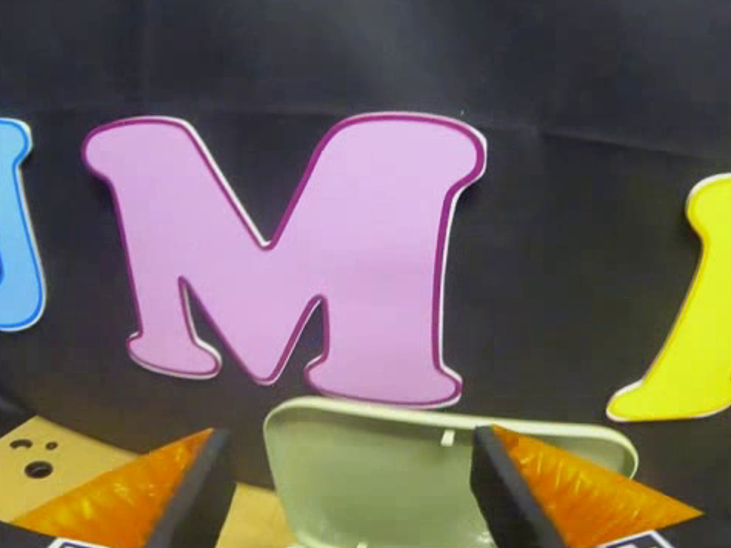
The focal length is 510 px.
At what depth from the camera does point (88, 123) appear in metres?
0.373

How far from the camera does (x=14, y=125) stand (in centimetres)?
38.0

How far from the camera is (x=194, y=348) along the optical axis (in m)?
0.469

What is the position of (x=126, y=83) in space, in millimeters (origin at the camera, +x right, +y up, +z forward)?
(-201, 178, 352)

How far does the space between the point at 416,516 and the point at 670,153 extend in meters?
0.323

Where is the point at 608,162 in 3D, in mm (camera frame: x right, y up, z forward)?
(177, 87, 317)

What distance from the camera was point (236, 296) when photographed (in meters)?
0.424

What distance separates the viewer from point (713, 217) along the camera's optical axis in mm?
311

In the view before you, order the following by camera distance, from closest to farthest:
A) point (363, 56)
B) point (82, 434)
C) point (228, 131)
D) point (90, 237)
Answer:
1. point (363, 56)
2. point (228, 131)
3. point (90, 237)
4. point (82, 434)

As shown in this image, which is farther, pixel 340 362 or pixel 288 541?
pixel 288 541

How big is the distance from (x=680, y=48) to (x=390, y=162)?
245mm

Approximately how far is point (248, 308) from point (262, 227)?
0.296 ft

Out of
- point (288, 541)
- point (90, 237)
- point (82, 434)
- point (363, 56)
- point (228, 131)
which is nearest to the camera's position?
point (363, 56)

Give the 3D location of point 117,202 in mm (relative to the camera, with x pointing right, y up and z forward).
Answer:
(-223, 69, 401)

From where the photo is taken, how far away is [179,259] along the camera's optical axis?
0.417 metres

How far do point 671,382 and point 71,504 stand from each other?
467 millimetres

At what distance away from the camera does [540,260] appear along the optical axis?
361mm

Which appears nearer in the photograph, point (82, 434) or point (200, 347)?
point (200, 347)

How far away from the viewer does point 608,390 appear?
408 mm

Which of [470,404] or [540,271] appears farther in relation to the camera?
[470,404]

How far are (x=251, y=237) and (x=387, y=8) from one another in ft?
0.749

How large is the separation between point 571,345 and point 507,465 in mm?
300

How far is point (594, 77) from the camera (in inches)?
11.58
